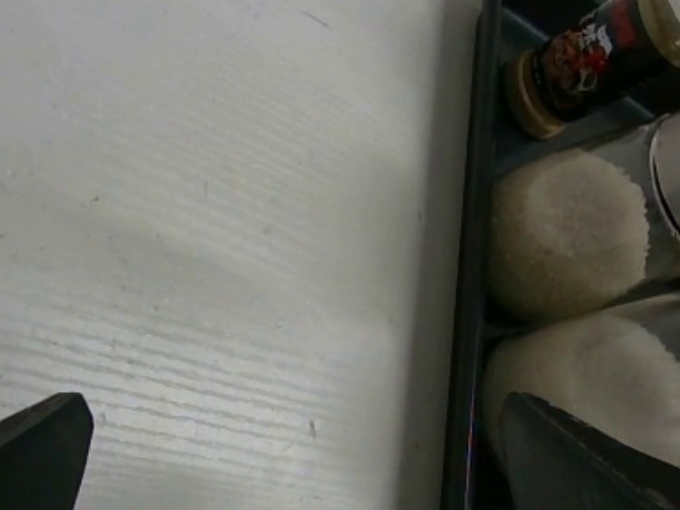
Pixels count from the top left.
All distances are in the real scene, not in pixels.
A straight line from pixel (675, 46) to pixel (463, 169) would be 8.6 centimetres long.
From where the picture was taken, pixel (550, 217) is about 25.5 centimetres away.
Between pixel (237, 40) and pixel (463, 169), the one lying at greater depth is pixel (463, 169).
